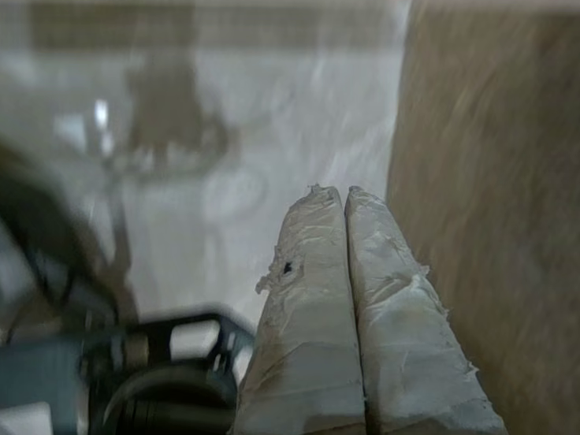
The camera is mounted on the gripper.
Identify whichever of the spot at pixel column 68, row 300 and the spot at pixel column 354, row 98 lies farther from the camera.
That's the spot at pixel column 354, row 98.
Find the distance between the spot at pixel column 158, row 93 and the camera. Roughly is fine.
I'd say 64 cm.
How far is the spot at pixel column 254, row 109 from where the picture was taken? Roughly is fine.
The depth is 69 cm.
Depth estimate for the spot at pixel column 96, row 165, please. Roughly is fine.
Looks like 65 cm.
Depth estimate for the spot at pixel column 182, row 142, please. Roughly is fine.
I'd say 67 cm.
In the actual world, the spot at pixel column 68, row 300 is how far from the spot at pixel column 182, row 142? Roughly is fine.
Looks like 27 cm.
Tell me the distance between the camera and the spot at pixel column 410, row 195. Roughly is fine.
73 cm or so.
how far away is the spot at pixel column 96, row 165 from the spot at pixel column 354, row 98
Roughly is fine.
Around 36 cm, point to point.
